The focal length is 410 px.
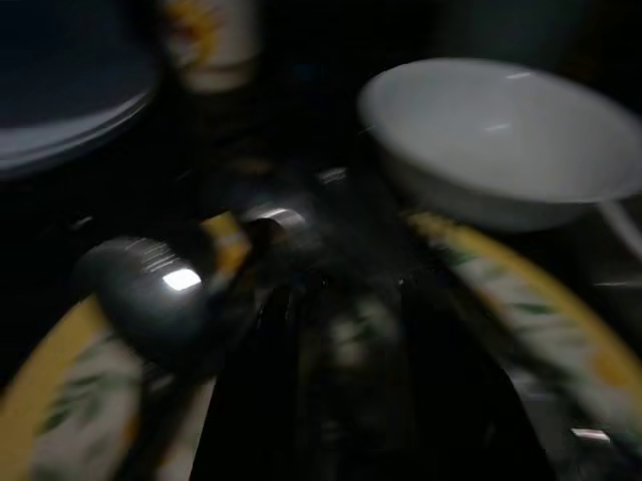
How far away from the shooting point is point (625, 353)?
0.150m

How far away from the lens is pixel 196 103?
0.313 m

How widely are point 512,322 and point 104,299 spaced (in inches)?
6.00

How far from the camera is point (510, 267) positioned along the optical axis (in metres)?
0.176

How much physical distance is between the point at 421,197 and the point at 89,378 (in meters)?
0.160

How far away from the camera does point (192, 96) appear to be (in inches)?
12.60

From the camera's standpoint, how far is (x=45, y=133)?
24.3cm

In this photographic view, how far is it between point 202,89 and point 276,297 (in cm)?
26.9

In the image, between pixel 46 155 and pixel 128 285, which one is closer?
pixel 128 285

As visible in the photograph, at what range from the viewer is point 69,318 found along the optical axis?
148 mm

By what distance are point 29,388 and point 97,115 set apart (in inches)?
7.45

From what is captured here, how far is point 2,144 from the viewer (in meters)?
0.232

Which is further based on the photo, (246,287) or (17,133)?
(17,133)

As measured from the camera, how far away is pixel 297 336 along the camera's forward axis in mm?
90

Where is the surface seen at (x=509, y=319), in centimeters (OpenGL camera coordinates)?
(7.1, -3.1, -15.7)

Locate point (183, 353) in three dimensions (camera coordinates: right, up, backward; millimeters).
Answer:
(-47, -38, -135)

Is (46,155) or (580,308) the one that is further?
(46,155)

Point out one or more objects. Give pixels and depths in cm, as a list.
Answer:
- steel spoon [151,291]: 14.4 cm
